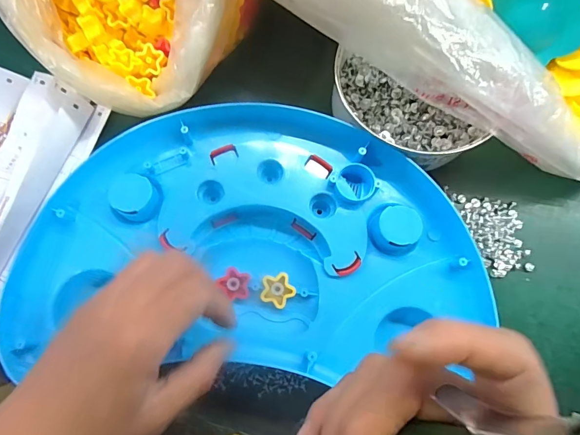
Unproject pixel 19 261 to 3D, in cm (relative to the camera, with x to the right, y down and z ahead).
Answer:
(-18.8, 3.0, 24.6)

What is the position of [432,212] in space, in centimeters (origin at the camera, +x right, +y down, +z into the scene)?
(11.1, -0.4, 29.6)

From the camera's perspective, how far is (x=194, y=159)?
297 millimetres

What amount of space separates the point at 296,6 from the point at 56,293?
273 mm

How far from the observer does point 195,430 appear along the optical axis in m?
0.278

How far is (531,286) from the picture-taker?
32.8 centimetres

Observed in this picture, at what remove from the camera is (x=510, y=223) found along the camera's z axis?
333 millimetres

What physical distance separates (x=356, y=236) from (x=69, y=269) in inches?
8.58

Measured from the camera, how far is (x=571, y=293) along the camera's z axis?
0.329 meters

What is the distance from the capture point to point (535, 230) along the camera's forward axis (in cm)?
33.7

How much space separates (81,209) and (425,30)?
10.95 inches

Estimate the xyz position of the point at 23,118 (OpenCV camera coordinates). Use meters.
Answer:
(-0.213, -0.079, 0.282)

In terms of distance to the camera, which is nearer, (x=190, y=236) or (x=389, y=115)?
(x=190, y=236)

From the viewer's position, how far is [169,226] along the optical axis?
0.916ft

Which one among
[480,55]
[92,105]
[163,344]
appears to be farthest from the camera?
[92,105]

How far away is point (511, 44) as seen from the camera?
0.902 ft

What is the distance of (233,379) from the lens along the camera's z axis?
11.31 inches

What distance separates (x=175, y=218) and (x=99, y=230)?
0.059 m

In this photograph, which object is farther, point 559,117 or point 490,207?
point 490,207

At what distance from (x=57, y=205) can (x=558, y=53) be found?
425 mm

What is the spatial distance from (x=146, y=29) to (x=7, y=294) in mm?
238

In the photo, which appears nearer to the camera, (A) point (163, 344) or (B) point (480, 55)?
(A) point (163, 344)

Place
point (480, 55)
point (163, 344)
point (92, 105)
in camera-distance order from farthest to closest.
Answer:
1. point (92, 105)
2. point (480, 55)
3. point (163, 344)
